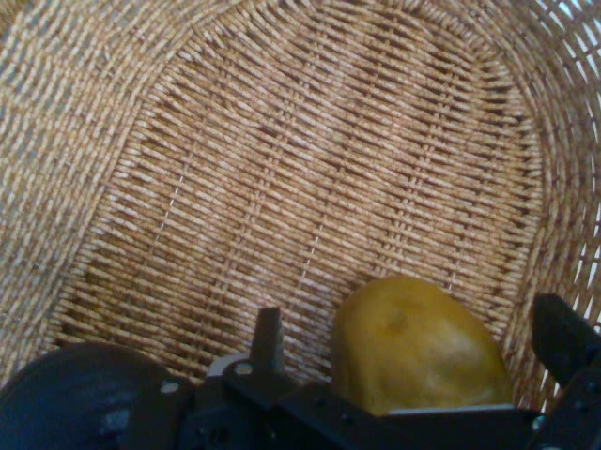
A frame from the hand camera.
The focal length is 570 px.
Q1. What's the z-distance of point 140,141 from the camera? In inches, please.
A1. approximately 9.4 in

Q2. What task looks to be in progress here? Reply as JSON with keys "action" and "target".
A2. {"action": "picking up or placing", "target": "yellow-brown rounded item, looks like a potato or mango"}

Q3. What is the Euclidean distance between the yellow-brown potato at pixel 419,343 and point 466,401? In inches, please.
A3. approximately 0.9 in

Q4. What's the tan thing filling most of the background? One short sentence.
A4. It's a woven wicker basket.

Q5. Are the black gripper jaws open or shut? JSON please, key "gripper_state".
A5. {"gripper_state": "open"}

Q6. Depth estimate for the yellow-brown potato at pixel 419,343, please. In inches, please.
A6. approximately 7.2 in

